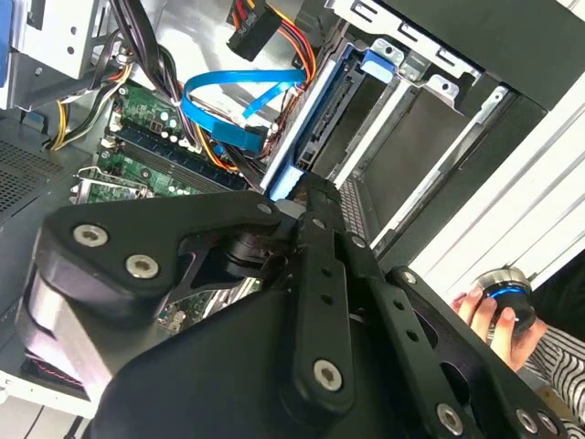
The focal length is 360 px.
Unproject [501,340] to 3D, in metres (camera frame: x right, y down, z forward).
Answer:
(0.243, 0.142, 0.414)

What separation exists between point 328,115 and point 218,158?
0.149m

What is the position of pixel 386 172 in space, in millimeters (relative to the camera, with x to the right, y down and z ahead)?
(84, -40, 318)

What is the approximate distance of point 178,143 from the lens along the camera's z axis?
1.149ft

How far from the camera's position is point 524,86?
0.564 feet

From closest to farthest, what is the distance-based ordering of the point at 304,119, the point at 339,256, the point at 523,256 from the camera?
the point at 339,256, the point at 304,119, the point at 523,256

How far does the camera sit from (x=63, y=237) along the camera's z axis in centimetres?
6.7

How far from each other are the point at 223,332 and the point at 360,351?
33 mm

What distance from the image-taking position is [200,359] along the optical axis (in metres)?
0.063

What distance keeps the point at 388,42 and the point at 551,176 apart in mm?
311

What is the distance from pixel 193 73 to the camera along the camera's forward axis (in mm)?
343

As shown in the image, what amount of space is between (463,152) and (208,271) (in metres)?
0.156

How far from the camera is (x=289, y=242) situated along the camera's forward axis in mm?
115

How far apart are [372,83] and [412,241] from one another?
9.6 cm

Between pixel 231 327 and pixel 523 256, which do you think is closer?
pixel 231 327

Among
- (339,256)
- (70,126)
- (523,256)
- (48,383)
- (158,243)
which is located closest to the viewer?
(158,243)

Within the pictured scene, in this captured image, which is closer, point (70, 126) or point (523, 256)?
point (70, 126)

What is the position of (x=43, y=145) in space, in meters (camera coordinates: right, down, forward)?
(-0.242, -0.070, 0.351)

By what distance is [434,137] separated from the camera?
0.247m

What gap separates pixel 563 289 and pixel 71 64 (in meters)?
0.831

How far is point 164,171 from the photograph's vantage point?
371 millimetres

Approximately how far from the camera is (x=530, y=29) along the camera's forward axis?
16.0 cm

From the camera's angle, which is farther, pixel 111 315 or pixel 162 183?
pixel 162 183
